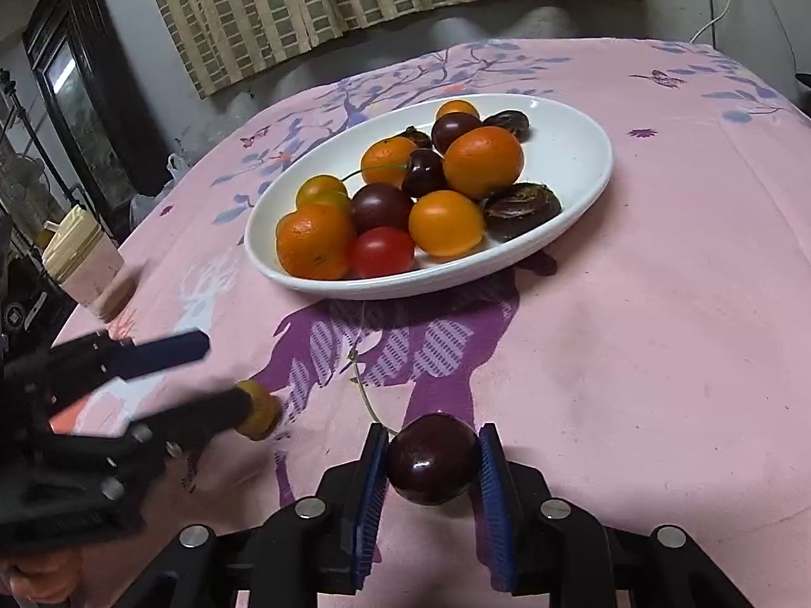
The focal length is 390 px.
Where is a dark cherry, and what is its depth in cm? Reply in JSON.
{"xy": [433, 458], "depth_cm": 11.0}
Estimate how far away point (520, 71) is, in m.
0.423
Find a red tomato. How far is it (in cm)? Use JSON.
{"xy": [384, 249], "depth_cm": 18.7}
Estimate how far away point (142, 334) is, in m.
0.273
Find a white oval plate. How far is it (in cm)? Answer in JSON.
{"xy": [566, 149], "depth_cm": 24.7}
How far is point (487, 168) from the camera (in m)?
0.179
